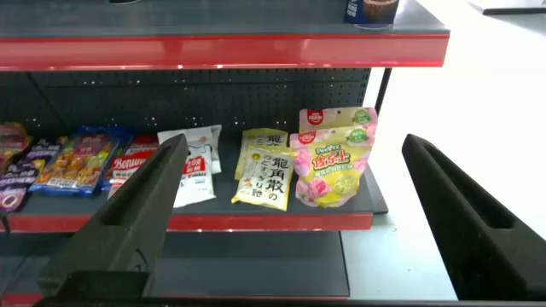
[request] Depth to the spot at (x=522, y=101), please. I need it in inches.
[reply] The camera is 79.4 inches from the spot at (x=522, y=101).
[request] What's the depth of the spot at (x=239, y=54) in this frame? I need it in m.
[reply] The camera is 0.348 meters from the spot at (x=239, y=54).
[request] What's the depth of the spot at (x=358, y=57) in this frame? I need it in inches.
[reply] About 14.1 inches.
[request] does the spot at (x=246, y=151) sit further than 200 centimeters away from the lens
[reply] Nope.
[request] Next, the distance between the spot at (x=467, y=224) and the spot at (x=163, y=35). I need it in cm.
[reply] About 35.7 centimeters apart.
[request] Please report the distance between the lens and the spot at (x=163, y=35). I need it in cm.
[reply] It's roughly 33.7 centimeters from the lens.
